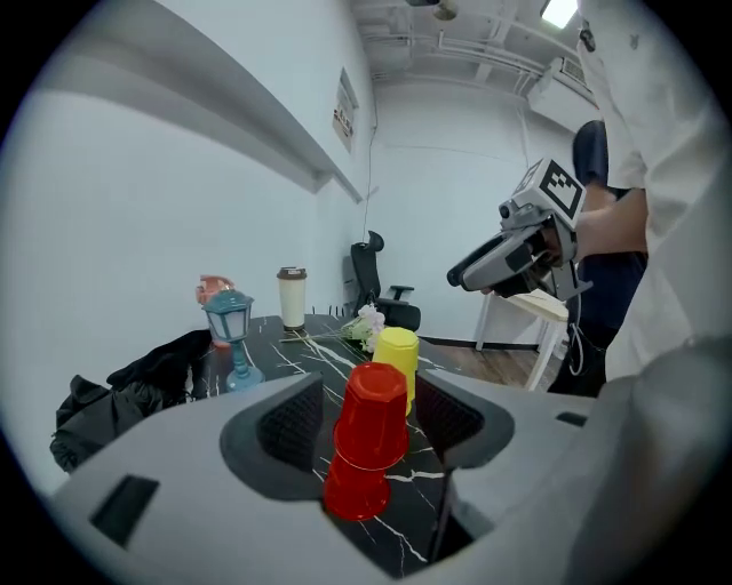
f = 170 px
Q1. How much distance separates the camera from point (396, 279)?
(A) 3.6m (B) 1.8m
A1. (B)

Q2. Which of point (386, 301) and point (426, 231) is at the front, depth-wise?
(A) point (426, 231) (B) point (386, 301)
A2. (B)

Q3. Let me check the distance from point (408, 418) to point (408, 183).
(A) 0.5m (B) 0.9m (C) 1.9m (D) 0.2m
A3. (C)

Q4. distance point (386, 301) and point (371, 286)
(A) 0.2m (B) 0.3m (C) 0.1m
A4. (B)

Q5. Measured from the camera, is point (440, 201) farther than point (408, 418)?
(A) Yes (B) No
A5. (A)

Q6. What's the camera's distance to point (371, 286)?
(A) 2.8m (B) 1.5m
A6. (B)

